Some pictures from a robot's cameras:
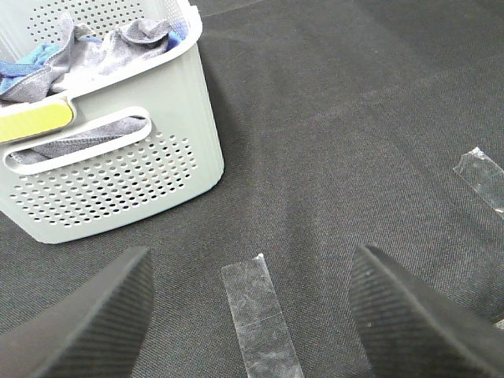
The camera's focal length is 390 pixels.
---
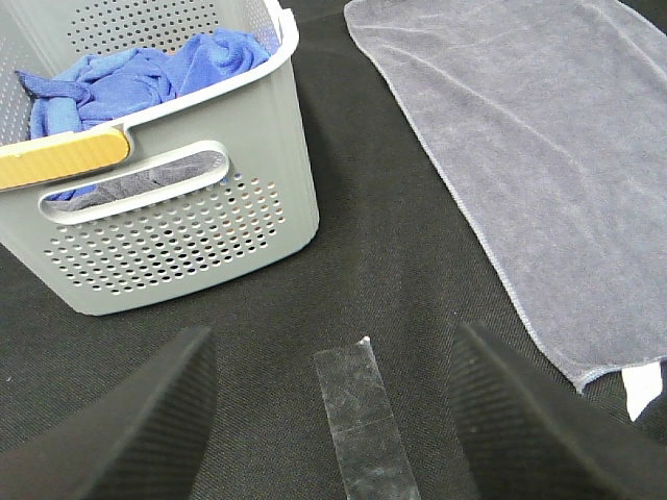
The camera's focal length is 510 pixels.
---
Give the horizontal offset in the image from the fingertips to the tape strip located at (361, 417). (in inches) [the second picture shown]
right 0.9 in
